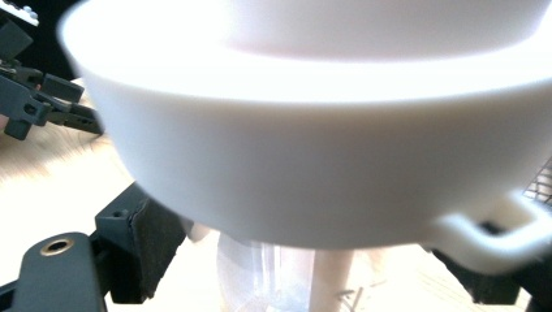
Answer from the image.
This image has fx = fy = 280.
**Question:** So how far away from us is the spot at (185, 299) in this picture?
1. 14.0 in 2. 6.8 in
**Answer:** 2. 6.8 in

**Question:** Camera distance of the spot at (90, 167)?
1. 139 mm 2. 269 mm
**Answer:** 2. 269 mm

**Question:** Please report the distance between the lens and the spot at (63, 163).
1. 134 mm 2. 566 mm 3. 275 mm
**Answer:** 3. 275 mm

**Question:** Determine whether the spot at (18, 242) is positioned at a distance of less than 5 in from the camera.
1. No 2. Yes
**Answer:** 1. No

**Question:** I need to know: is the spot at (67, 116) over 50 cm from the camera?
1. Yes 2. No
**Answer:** 2. No

